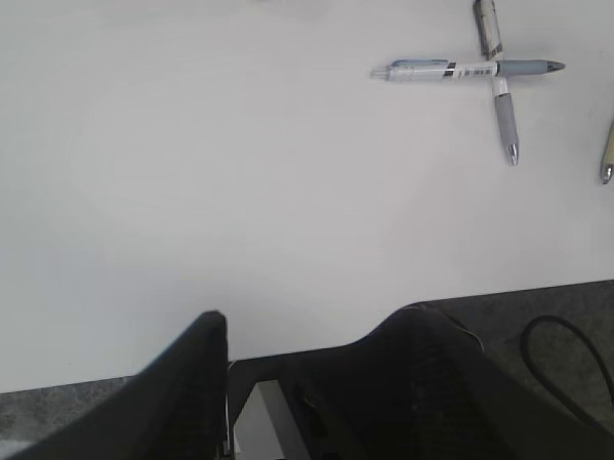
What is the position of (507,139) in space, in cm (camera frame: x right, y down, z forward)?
(15.6, -7.0, 39.0)

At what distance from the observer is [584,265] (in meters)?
0.41

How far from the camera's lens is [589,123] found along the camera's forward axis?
413 millimetres

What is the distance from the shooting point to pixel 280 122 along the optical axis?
35.7 centimetres

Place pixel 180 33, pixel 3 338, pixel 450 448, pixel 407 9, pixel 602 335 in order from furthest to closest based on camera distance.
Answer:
pixel 602 335 → pixel 407 9 → pixel 180 33 → pixel 3 338 → pixel 450 448

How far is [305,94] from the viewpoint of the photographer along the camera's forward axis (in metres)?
0.36

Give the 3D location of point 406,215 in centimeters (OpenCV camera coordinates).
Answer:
(7.5, -1.1, 37.7)

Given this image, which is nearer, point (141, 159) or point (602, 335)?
point (141, 159)

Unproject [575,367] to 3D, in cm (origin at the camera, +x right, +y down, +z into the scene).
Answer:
(66.6, 34.0, 126.8)

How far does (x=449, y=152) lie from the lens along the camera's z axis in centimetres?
38.6

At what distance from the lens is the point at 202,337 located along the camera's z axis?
10.3 cm

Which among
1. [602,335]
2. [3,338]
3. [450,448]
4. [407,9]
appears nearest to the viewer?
[450,448]

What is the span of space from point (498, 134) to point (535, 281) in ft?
0.39

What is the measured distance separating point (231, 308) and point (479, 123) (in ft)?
0.77

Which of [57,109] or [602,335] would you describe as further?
[602,335]

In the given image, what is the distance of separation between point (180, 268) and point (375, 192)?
149 millimetres

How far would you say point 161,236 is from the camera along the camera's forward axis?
338 mm

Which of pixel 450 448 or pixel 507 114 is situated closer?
pixel 450 448

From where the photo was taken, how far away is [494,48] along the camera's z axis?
0.39m

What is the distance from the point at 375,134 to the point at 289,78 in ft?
0.25

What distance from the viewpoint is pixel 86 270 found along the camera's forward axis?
327mm

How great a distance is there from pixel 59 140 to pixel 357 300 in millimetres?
227

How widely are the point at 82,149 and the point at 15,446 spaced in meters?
0.90
